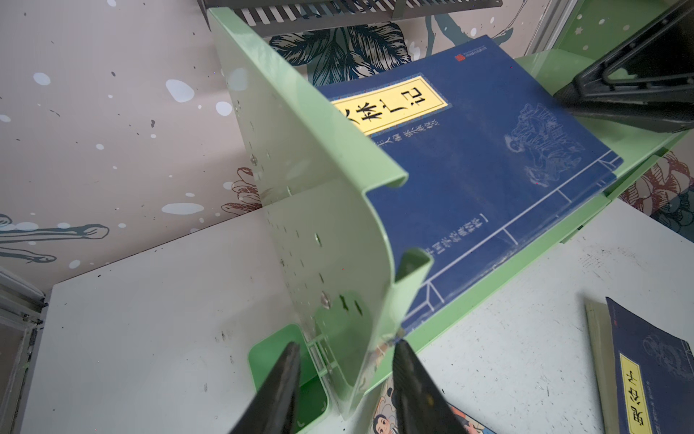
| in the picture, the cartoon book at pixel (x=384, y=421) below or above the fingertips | Below. |
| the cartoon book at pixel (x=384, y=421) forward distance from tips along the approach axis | 0.092 meters. |
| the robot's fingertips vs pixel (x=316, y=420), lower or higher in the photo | Higher. |
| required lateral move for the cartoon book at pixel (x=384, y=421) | Right. |
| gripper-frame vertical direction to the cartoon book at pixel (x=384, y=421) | Down. |
